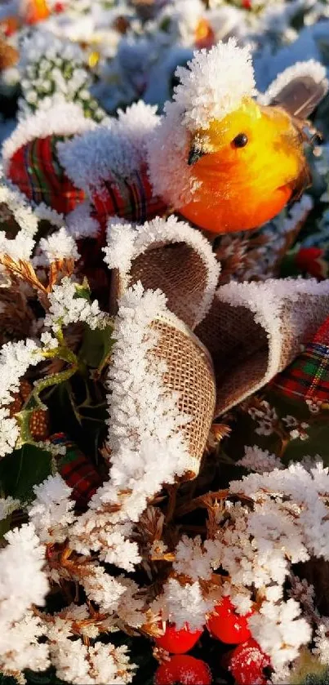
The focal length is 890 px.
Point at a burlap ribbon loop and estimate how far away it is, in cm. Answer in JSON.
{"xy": [187, 382], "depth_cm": 28.4}
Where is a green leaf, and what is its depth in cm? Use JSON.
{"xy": [96, 347], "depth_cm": 30.2}
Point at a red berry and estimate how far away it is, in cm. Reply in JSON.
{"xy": [228, 624], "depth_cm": 28.4}
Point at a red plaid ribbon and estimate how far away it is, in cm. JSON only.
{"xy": [43, 175], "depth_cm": 35.6}
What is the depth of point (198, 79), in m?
0.287
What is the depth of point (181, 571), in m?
0.274
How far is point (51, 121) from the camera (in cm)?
37.2
